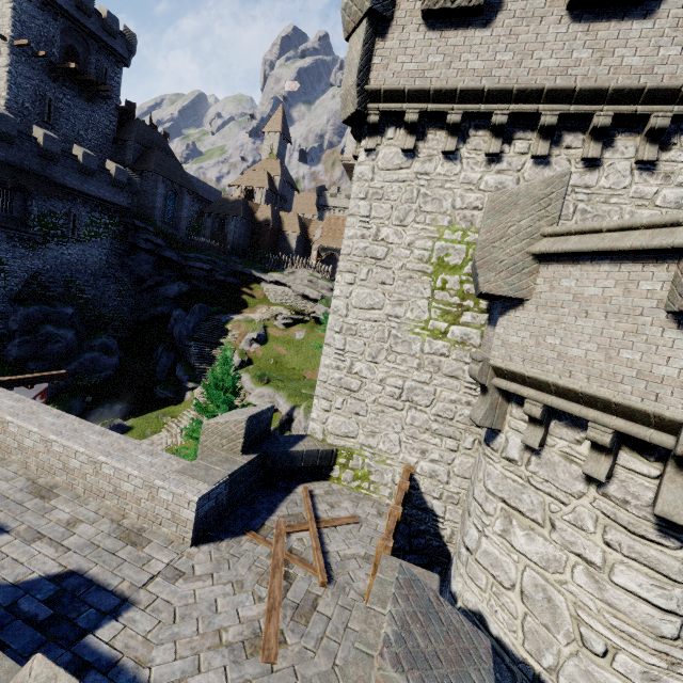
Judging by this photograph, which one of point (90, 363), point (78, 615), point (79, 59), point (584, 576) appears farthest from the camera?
point (79, 59)

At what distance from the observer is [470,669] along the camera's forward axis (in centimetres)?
352

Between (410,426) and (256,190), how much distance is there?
5358 cm

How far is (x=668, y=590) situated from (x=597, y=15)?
10363 mm

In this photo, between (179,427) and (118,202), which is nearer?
(179,427)

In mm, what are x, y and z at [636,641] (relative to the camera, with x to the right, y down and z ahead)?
(4175, 4251, 4832)

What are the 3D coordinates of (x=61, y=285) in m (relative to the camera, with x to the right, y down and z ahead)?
(-25.17, -5.03, 30.69)

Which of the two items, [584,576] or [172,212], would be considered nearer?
[584,576]

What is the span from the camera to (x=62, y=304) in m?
29.4

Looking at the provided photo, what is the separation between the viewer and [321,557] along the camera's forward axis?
6.70 m

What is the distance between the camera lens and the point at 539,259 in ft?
19.9

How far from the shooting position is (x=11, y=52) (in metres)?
28.8

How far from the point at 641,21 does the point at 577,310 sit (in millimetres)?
6387

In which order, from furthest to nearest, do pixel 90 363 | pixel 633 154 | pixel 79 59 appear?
pixel 79 59 > pixel 90 363 > pixel 633 154

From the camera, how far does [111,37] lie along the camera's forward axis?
35156mm

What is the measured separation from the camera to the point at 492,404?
22.5 feet

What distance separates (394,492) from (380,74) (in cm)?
1070

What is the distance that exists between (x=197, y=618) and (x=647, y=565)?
6582 millimetres

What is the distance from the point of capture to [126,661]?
4.46 m

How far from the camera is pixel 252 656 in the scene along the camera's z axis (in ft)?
15.7

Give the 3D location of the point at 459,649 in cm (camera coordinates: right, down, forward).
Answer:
(126, 330, 366)

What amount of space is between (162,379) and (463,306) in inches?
1276

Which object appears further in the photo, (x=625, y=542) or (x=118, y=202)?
(x=118, y=202)
